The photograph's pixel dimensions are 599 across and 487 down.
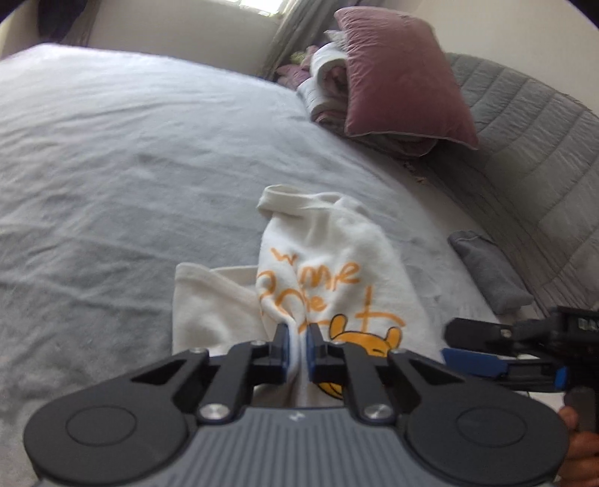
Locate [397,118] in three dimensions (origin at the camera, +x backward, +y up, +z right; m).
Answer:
(-0.664, 0.401, 0.276)

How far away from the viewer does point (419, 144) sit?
2.922 feet

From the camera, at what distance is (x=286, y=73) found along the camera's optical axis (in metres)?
1.672

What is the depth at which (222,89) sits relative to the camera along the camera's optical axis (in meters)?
0.728

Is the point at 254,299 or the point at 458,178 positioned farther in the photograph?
the point at 458,178

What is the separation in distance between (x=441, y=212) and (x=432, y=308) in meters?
0.420

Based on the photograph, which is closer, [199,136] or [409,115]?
[199,136]

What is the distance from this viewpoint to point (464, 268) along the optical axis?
0.482 metres

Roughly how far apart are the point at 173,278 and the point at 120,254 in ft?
0.165

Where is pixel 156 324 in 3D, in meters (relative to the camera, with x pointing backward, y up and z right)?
(-0.168, -0.041, -0.094)

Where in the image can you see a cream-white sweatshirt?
(330,240)

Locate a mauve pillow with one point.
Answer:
(397, 75)

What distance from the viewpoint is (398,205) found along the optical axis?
540mm

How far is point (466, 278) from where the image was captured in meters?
0.453

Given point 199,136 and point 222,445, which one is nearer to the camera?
point 222,445

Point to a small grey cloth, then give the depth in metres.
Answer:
(487, 270), 0.442 metres

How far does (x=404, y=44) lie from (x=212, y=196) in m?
0.799

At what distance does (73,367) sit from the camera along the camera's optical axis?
4.63 inches

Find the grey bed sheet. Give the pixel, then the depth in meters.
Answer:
[112, 169], 0.257 meters

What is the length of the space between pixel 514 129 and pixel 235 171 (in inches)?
37.70

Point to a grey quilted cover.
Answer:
[532, 150]

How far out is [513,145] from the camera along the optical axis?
661 mm
